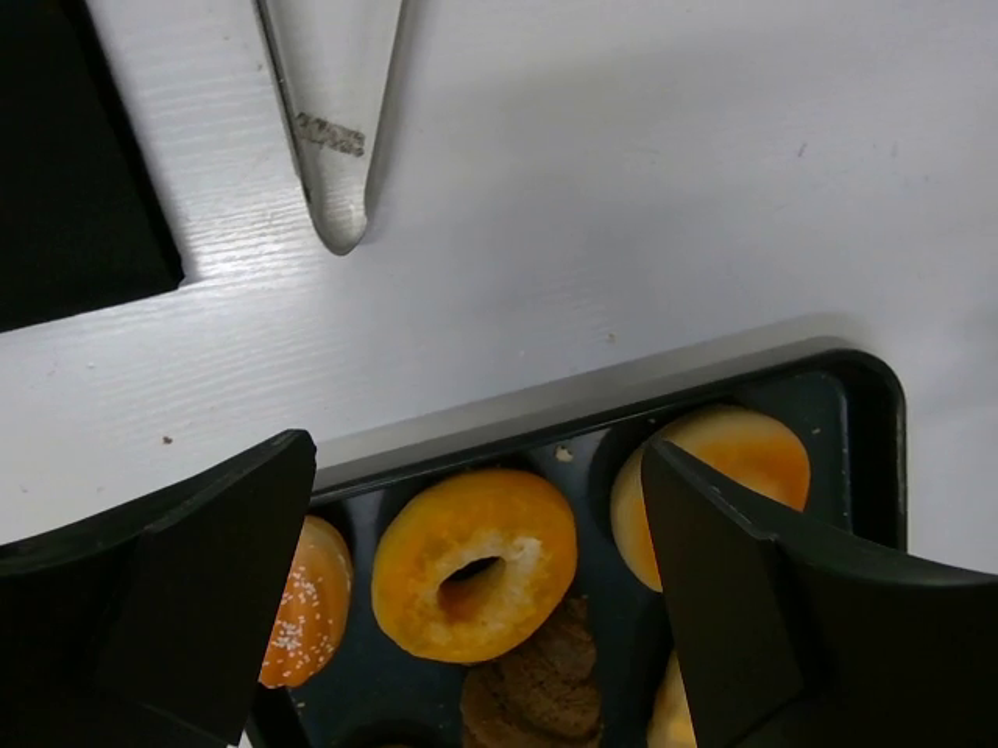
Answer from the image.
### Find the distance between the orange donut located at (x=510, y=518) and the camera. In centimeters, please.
about 25.7 cm

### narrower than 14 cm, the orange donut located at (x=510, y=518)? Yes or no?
yes

